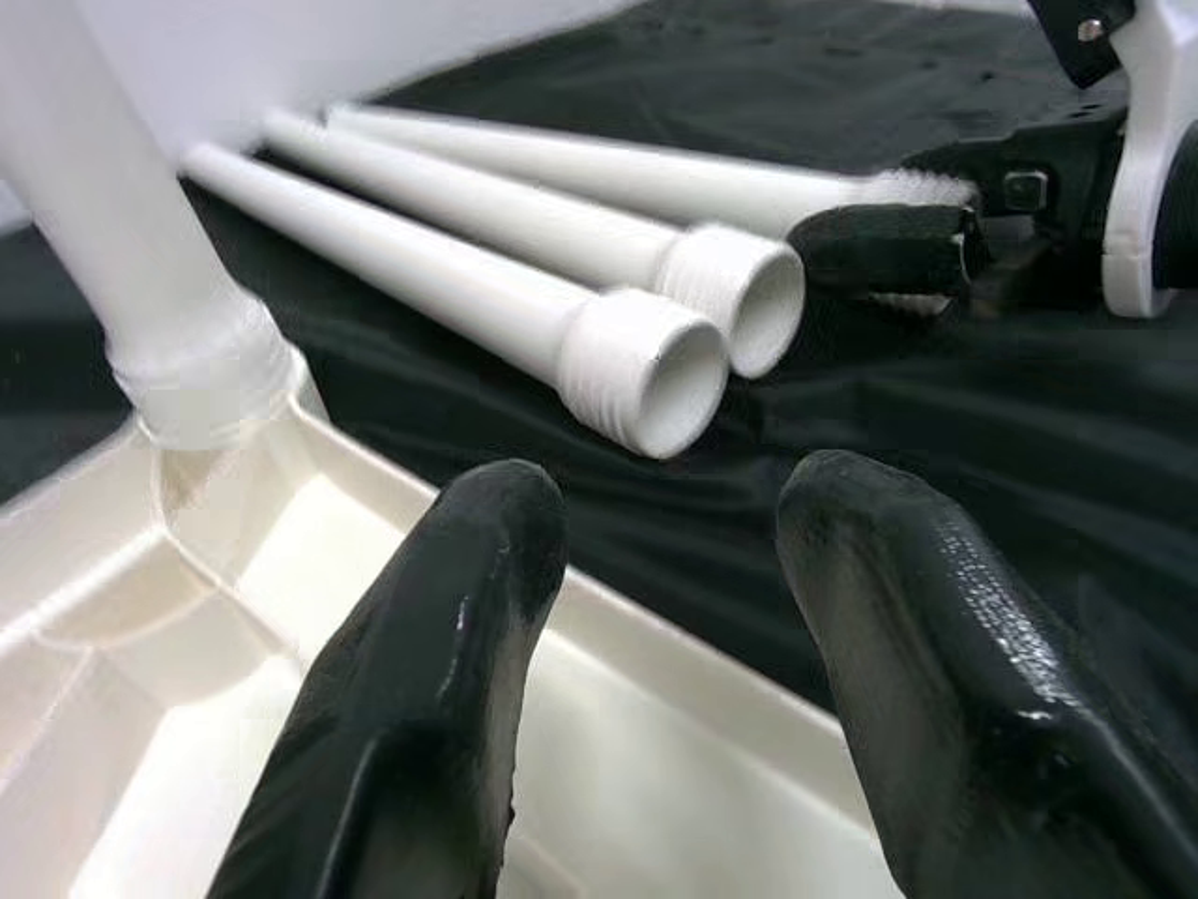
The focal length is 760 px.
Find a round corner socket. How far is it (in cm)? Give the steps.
Position in the image: (642, 364)
Endpoints: (565, 336), (718, 407)
Size in the image = sqrt((718 - 565)**2 + (407 - 336)**2) = 169 px
True size ~ 5.1 cm
Distance = focal length * true size / size in the image = 760 * 5.1 / 169 = 22.9 cm
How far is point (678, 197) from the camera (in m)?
0.315
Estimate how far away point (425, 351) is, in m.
0.291
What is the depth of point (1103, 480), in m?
0.205
